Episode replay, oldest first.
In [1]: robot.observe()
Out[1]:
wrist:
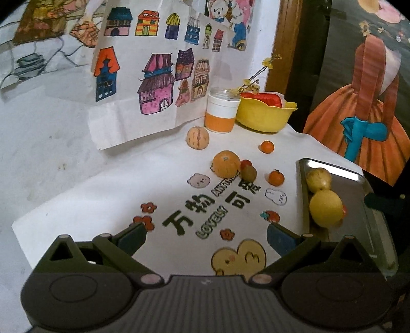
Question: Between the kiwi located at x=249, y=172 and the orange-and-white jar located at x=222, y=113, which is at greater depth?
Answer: the orange-and-white jar

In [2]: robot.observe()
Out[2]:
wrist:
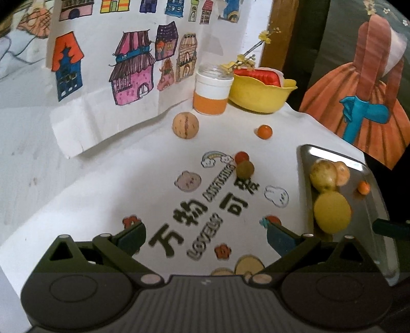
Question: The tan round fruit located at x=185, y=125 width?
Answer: roughly 4.8cm

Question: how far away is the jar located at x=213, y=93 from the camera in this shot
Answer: roughly 37.8cm

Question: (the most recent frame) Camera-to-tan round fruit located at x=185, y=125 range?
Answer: roughly 31.7cm

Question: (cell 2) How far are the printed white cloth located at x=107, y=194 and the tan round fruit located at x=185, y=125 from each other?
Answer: roughly 17.3cm

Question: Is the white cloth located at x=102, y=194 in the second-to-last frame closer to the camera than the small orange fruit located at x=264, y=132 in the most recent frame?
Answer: yes

